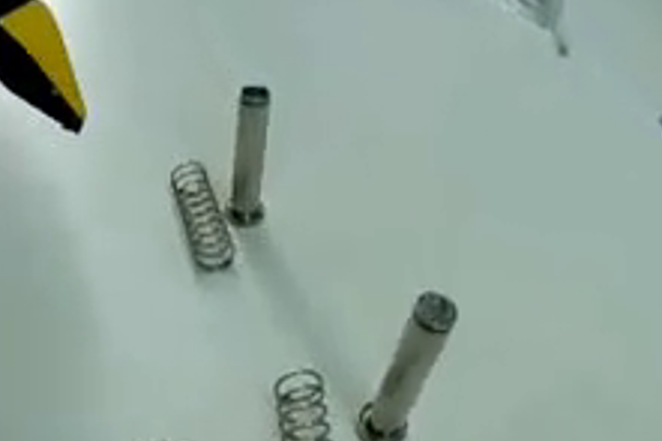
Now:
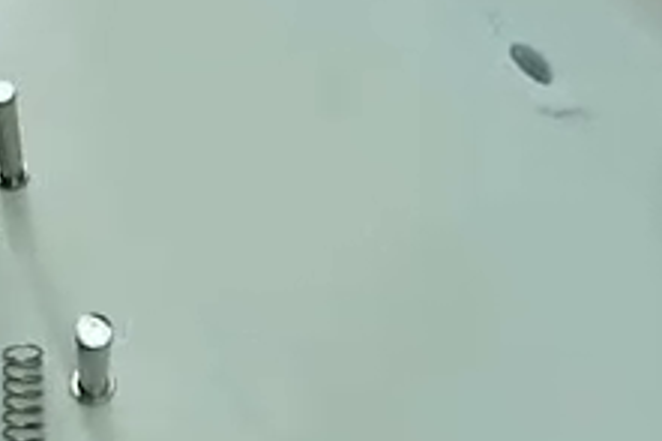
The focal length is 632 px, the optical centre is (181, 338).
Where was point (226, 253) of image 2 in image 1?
[483, 289]
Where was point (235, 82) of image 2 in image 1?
[442, 140]
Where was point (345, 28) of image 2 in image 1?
[521, 100]
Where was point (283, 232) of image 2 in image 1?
[529, 271]
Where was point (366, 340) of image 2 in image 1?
[630, 371]
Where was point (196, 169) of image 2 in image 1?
[431, 213]
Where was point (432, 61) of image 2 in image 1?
[602, 128]
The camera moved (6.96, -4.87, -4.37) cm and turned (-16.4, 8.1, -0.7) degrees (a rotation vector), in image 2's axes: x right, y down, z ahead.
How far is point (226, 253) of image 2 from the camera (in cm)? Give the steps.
Match in image 1: (483, 289)
Lens distortion: too large to triangulate
Estimated depth ~ 27.8 cm
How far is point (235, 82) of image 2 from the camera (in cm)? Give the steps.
Match in image 1: (442, 140)
Lens distortion: too large to triangulate
Estimated depth ~ 32.1 cm
